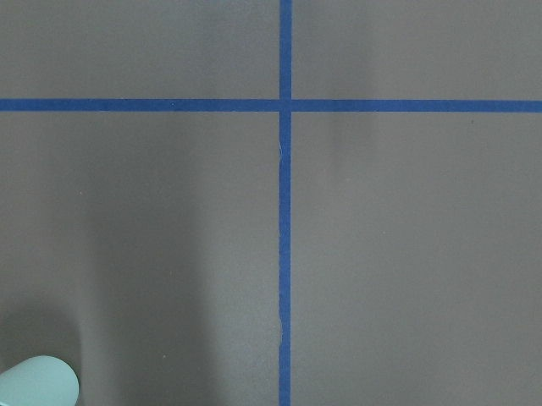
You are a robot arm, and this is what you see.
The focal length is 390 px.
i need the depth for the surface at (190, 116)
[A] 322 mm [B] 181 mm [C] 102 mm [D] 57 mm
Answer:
[A]
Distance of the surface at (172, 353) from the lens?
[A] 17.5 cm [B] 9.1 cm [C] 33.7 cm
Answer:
[C]
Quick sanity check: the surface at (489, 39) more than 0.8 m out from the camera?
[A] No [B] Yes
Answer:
[A]
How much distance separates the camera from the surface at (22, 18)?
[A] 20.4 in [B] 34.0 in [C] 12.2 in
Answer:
[C]
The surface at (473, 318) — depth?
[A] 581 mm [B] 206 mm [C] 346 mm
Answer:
[C]
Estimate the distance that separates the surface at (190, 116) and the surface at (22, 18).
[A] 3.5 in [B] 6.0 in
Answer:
[B]
